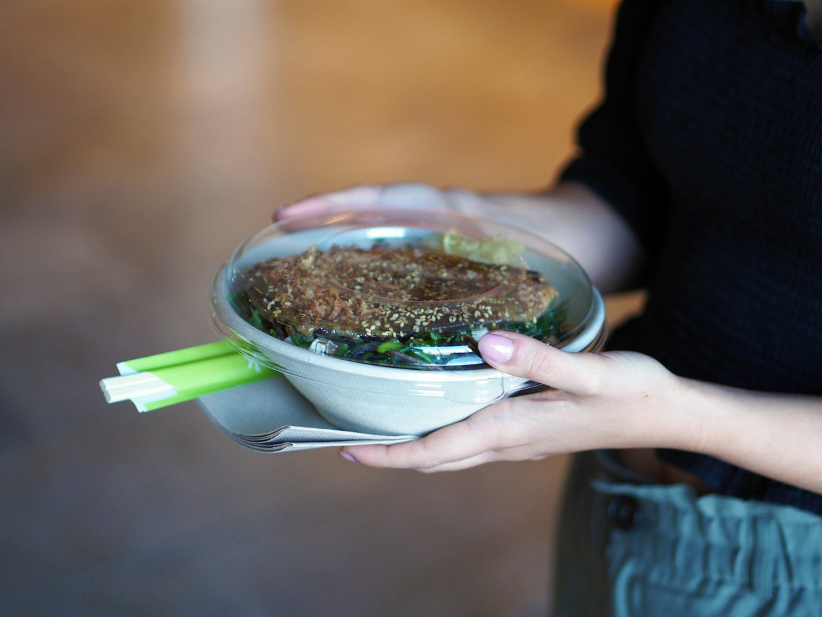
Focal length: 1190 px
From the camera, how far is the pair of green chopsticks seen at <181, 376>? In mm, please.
548 mm.
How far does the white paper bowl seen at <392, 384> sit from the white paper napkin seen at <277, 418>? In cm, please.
8.1 cm.
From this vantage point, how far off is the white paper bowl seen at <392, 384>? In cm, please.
52.0 cm.
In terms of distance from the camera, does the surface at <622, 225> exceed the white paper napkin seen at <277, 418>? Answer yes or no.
Yes.
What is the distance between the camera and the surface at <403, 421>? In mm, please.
549 mm.
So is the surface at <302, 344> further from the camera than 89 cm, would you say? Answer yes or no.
No.
